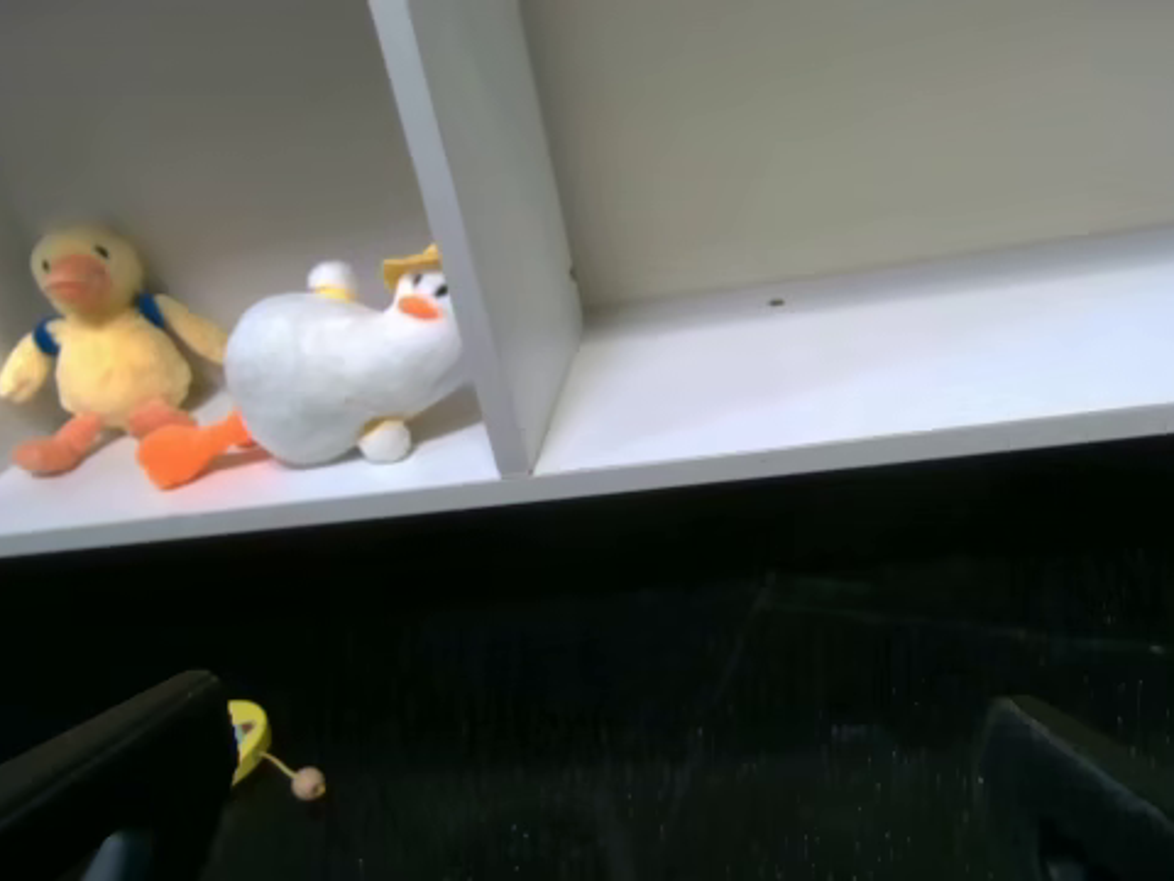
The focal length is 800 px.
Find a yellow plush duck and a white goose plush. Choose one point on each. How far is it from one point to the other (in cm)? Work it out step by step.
Yellow plush duck: pixel (121, 375), depth ≈ 42.3 cm
White goose plush: pixel (338, 365), depth ≈ 33.6 cm
Offset across the image ≈ 14.7 cm
Depth offset = 42.3 − 33.6 = 8.7 cm
Total distance = √(offset across the image² + depth offset²) = √(14.7² + 8.7²) = 17.1 cm
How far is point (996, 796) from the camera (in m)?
0.096
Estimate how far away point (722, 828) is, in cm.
26.8
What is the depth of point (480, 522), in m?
0.463
